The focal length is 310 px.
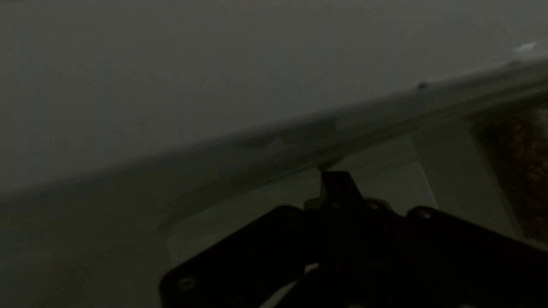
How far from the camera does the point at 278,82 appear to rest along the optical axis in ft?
0.199

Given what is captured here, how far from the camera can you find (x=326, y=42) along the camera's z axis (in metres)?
0.062

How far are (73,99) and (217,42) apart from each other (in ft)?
0.086

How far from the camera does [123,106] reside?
0.055 m

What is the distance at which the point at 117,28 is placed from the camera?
0.054 metres

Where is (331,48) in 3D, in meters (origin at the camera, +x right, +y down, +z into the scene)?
(0.011, -0.021, 0.062)

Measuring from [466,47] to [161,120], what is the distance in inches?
2.61

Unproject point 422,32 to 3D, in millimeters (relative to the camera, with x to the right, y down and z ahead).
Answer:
(31, -26, 67)

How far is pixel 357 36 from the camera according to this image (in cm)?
6.4

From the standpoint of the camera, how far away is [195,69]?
5.7 cm

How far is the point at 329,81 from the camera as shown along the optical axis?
0.206 feet

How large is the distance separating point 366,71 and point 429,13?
1.9cm

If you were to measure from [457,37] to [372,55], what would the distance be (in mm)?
21

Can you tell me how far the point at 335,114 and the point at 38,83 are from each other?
5.3 cm

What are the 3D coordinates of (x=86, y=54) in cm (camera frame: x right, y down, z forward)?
(-3.2, -1.7, 5.3)

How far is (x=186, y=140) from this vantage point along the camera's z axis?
0.190 ft

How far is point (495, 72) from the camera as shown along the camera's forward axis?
0.240 feet
